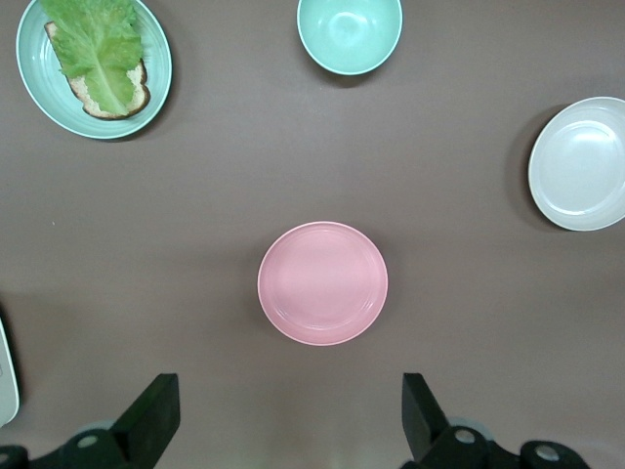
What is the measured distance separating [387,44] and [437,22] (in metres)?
0.087

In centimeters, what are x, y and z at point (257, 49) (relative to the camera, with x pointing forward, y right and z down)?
(52.9, -8.2, -26.6)

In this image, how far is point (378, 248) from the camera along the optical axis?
1.942 ft

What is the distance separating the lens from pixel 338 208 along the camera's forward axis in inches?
22.73

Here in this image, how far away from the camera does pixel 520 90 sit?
552mm

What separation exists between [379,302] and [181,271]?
1.018 feet

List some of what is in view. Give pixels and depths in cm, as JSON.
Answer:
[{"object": "beige plate", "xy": [582, 163], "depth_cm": 56.9}, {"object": "pink plate", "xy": [322, 282], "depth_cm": 59.6}]

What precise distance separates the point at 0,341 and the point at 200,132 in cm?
45.4

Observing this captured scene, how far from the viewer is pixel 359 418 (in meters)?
0.648

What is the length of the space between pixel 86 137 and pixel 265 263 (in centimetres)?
30.8

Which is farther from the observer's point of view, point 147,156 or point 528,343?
point 528,343

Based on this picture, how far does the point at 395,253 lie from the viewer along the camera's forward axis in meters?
0.594

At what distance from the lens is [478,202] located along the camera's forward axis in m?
0.582

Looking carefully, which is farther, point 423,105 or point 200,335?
point 200,335

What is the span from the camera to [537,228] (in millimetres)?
594

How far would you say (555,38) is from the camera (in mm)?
540

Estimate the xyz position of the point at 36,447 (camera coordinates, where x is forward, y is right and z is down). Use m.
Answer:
(0.636, -0.471, 0.353)
